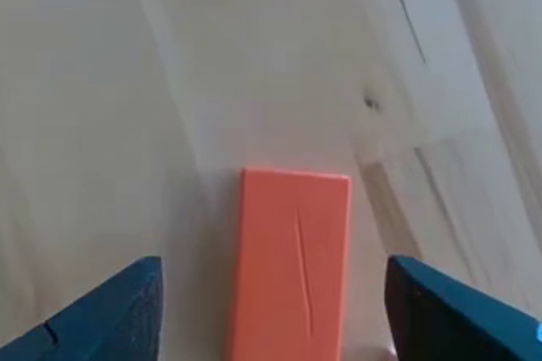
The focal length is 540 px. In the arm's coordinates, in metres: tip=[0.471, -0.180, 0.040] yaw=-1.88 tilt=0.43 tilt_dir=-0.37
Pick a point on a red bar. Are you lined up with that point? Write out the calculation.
Red bar: at (293, 284)
Going straight down, the gripper lands at: (269, 266)
Error right in the picture ≈ 0.006 m
Error up in the picture ≈ -0.005 m
Picture right, in the arm's axes = (cos(yaw), sin(yaw)) = (cos(-1.88), sin(-1.88)) = (-0.304, -0.953)
Picture up, in the arm's axes = (-sin(yaw), cos(yaw)) = (0.953, -0.304)
Move = error right · picture right + error up · picture up = 0.006 · (-0.304, -0.953) + (-0.005) · (0.953, -0.304) = (-0.007, -0.004) m
Target = tip + move = (0.471, -0.180) + (-0.007, -0.004) = (0.464, -0.184) m
Length of the move = √((-0.007)² + (-0.004)²) = 0.008 m
Lined up (within 0.02 m)? 0.008 < 0.02, so yes
